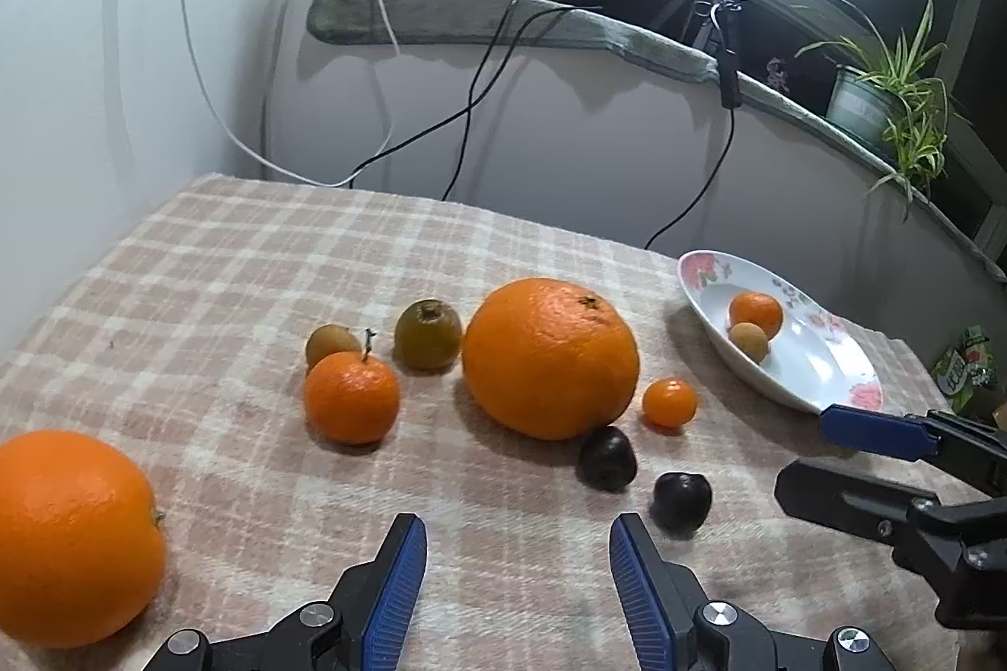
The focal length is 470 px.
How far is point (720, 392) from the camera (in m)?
0.26
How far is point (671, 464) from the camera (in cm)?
21.2
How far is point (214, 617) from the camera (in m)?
0.11
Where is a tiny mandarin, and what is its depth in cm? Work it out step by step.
Position in the image: (669, 402)
Endpoints: (662, 427), (677, 379)
Apparent size = √((677 − 662)² + (427 − 379)²) = 50 px
True size ≈ 2.5 cm
Depth = focal length × true size ÷ apparent size = 470 × 2.5 ÷ 50 = 23.5 cm
